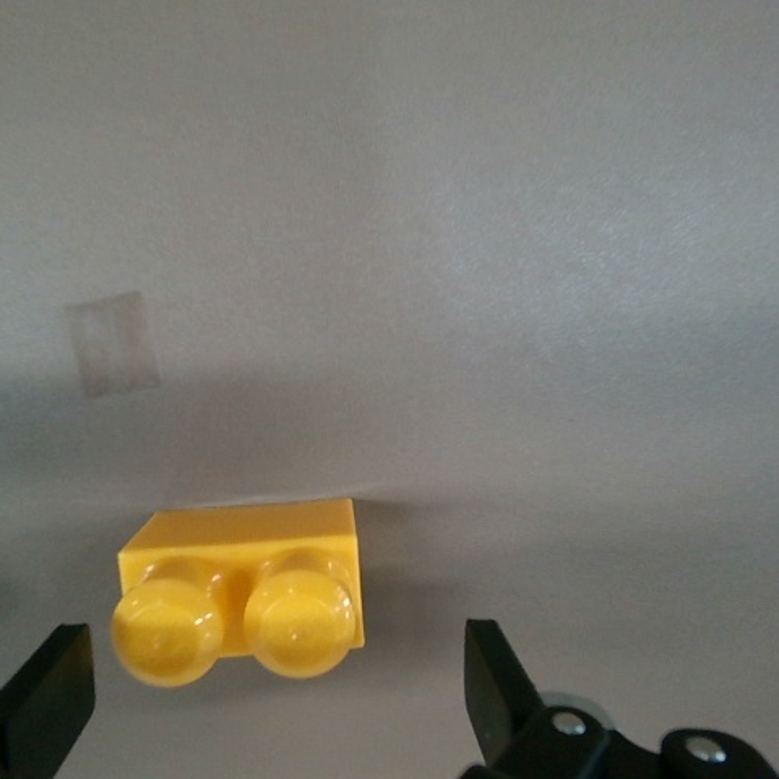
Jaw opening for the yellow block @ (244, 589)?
6.0 cm.
